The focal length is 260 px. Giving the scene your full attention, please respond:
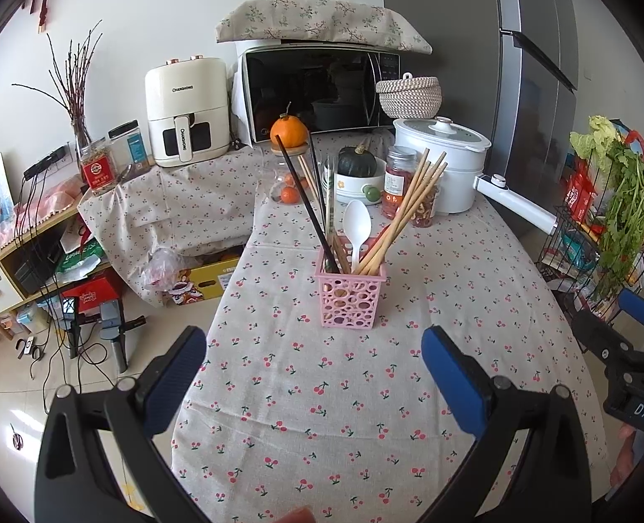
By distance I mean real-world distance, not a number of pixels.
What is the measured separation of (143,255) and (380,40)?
90.7cm

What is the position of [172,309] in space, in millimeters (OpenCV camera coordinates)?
(-481, 160, 721)

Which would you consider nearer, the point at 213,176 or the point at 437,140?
the point at 437,140

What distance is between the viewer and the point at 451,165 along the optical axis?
0.437 m

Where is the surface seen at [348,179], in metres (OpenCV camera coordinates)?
(0.056, -0.166, 0.506)

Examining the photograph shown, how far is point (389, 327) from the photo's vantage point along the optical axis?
32.9 centimetres

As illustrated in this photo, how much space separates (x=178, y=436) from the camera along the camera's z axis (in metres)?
0.203

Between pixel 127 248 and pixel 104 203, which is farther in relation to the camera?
pixel 127 248

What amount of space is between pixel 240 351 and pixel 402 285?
25.5 centimetres

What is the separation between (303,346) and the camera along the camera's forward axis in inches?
12.26

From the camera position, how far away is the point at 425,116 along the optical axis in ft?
1.683

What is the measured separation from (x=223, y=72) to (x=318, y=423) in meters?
0.773

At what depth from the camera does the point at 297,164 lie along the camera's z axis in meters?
0.533

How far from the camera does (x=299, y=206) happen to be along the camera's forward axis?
21.89 inches

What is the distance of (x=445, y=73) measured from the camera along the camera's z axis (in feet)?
1.935

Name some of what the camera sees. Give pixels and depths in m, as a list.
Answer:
- pink perforated holder (350,297): 0.291 m
- bowl (351,187): 0.514 m
- orange (289,133): 0.477 m
- white spoon (356,227): 0.306 m
- microwave (320,93): 0.562 m
- cherry-print tablecloth (324,411): 0.246 m

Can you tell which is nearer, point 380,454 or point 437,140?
point 380,454

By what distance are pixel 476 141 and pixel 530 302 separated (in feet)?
1.106
